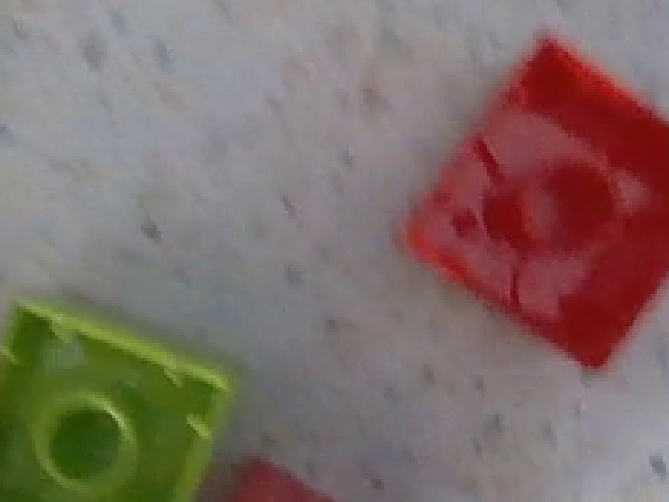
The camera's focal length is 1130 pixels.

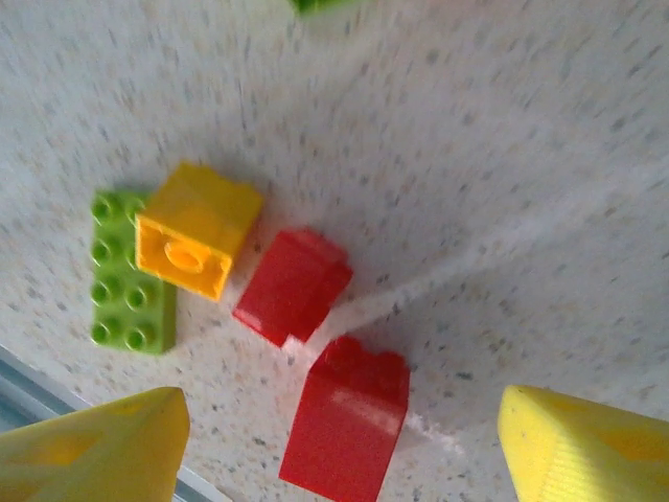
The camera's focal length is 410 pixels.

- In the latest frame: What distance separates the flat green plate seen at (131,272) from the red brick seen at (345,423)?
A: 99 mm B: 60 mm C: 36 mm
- A
